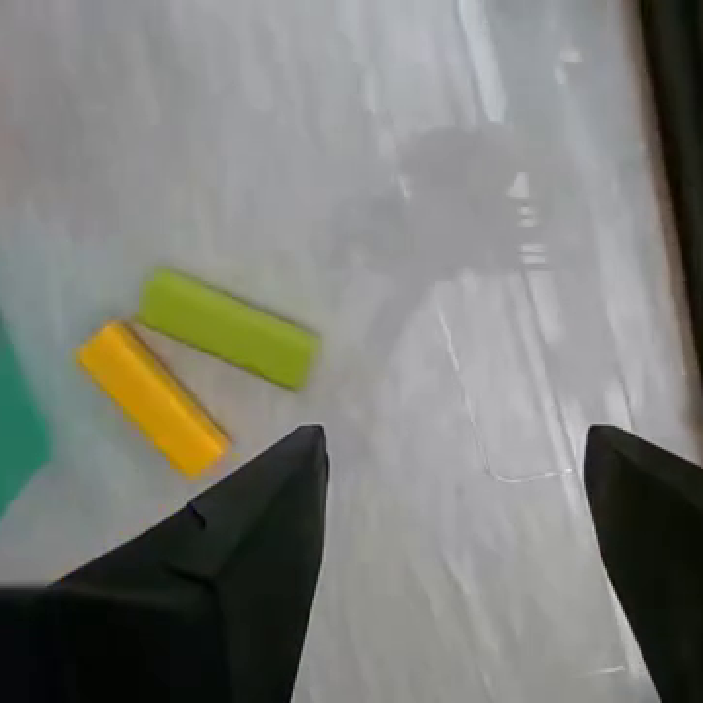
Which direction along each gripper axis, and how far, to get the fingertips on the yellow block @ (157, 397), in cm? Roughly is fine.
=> left 11 cm, then down 6 cm, then forward 16 cm
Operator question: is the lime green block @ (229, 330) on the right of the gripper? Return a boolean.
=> false
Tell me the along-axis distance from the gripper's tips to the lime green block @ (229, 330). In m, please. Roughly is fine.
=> about 0.16 m
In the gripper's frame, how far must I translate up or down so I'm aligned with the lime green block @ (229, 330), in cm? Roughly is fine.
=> down 3 cm
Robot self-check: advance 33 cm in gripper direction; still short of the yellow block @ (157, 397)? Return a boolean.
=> false
